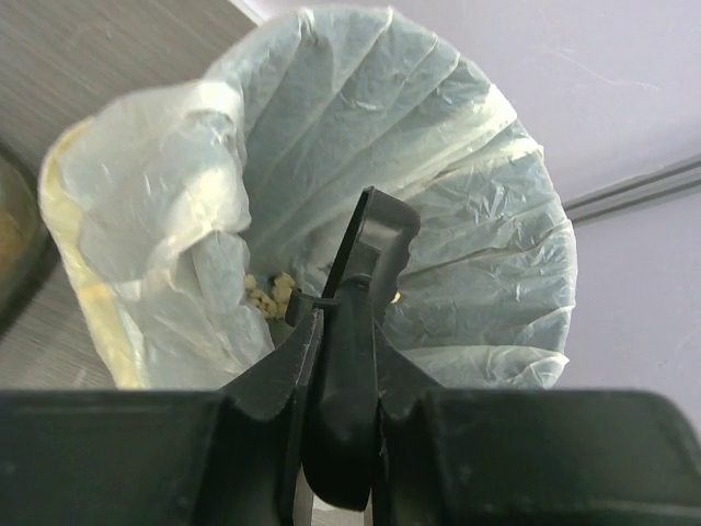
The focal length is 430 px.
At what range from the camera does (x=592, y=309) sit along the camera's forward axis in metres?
0.518

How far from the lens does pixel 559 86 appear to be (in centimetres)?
48.7

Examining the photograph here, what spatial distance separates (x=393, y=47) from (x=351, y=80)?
1.21 inches

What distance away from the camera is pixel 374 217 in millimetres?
187

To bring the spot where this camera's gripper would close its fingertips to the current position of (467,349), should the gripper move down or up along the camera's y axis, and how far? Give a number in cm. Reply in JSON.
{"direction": "down", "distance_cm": 3.5}

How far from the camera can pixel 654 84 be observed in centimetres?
45.0

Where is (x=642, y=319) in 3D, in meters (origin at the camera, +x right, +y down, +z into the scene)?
(0.324, 0.056, 0.463)

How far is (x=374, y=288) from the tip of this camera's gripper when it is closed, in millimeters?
40

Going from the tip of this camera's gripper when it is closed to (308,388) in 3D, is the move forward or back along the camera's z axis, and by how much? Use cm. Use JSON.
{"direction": "back", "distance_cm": 6.4}

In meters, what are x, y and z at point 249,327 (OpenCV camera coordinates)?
(-0.034, 0.021, 0.156)

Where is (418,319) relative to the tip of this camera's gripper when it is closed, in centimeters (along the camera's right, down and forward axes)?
(6.0, 2.3, 18.9)

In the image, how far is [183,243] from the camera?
0.151 m

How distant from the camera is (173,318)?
0.173 metres

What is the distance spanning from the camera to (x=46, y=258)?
0.355 meters

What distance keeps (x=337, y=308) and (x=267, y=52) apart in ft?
0.402

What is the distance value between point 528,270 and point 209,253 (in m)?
0.215

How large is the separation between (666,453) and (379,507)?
5.2 cm

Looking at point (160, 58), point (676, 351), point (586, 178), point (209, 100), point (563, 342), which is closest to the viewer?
point (209, 100)

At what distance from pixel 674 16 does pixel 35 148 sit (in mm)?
588

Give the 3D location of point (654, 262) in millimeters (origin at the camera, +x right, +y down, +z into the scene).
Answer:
(356, -6, 488)

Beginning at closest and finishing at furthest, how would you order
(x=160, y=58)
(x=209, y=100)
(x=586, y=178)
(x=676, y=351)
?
(x=209, y=100), (x=676, y=351), (x=160, y=58), (x=586, y=178)

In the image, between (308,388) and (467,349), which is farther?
(467,349)

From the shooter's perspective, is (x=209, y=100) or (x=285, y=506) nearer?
(x=285, y=506)

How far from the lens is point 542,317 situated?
0.881 feet

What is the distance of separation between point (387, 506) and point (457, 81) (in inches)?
10.32

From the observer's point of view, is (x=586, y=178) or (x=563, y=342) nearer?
(x=563, y=342)

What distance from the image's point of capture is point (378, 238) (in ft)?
0.614
